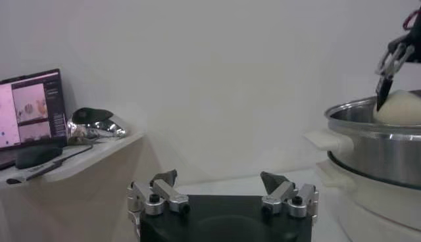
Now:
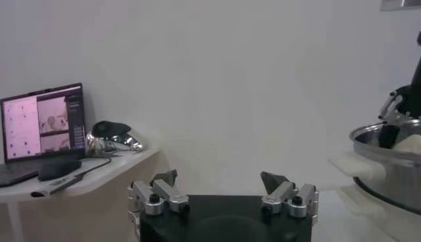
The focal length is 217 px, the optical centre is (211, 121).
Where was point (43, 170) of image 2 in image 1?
[21, 158]
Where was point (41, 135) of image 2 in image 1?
[19, 124]
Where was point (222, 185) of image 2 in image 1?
[207, 168]
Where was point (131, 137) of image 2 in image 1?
[114, 124]
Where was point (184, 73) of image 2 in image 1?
[165, 57]
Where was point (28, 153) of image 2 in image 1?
[7, 143]
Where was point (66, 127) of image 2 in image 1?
[46, 116]
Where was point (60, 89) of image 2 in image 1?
[36, 76]
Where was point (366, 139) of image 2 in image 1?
[341, 116]
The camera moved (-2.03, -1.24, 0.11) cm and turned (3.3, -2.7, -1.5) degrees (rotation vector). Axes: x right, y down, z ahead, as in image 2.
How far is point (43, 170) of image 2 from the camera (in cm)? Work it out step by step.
In image 1: (21, 158)
Lens distortion: small
Corrected for the turn = (21, 158) rotated by (-3.3, 2.7, 1.5) degrees = (35, 165)
Disparity in x = 35 - 43 = -8 px, too small to triangulate
Depth by eye ≈ 49.6 cm
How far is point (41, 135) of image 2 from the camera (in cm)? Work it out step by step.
In image 1: (19, 124)
Lens distortion: small
Corrected for the turn = (19, 124) rotated by (-3.3, 2.7, 1.5) degrees = (36, 131)
Disparity in x = 36 - 41 = -5 px, too small to triangulate
Depth by eye ≈ 79.5 cm
